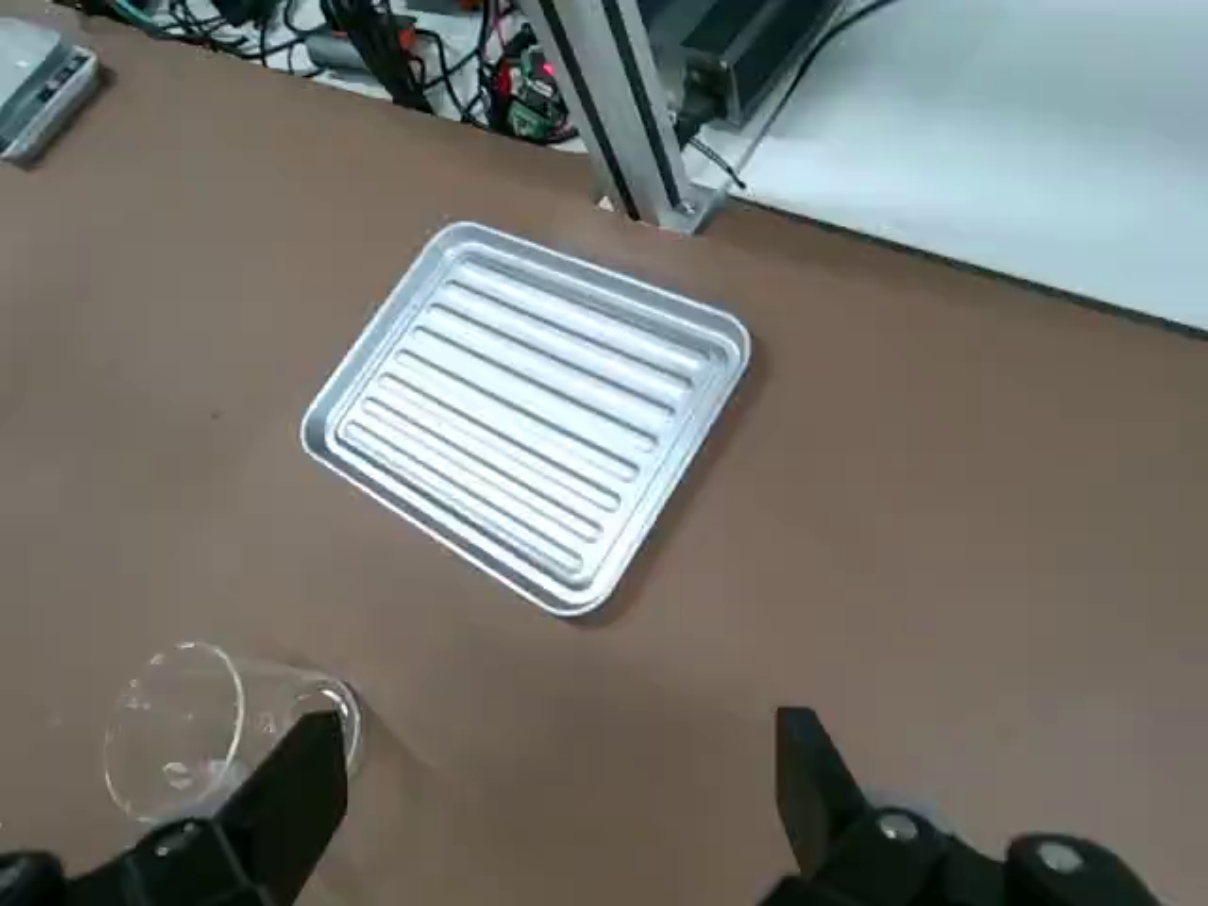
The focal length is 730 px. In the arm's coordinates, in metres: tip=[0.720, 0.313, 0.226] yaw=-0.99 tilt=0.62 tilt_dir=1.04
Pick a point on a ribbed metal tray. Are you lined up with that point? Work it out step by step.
Ribbed metal tray: at (525, 401)
Where the gripper would land, going straight down: (732, 754)
Gap right in the image ≈ -0.115 m
Gap up in the image ≈ 0.209 m
Image right, in the arm's axes = (cos(yaw), sin(yaw)) = (cos(-0.99), sin(-0.99)) = (0.549, -0.836)
Image up, in the arm's axes = (-sin(yaw), cos(yaw)) = (0.836, 0.549)
Move = gap right × image right + gap up × image up = -0.115 × (0.549, -0.836) + 0.209 × (0.836, 0.549) = (0.112, 0.211) m
New position = tip + move = (0.720, 0.313) + (0.112, 0.211) = (0.832, 0.524) m
Length of the move = √(0.112² + 0.211²) = 0.239 m
Lined up (within 0.02 m)? 0.239 ≥ 0.02, so no
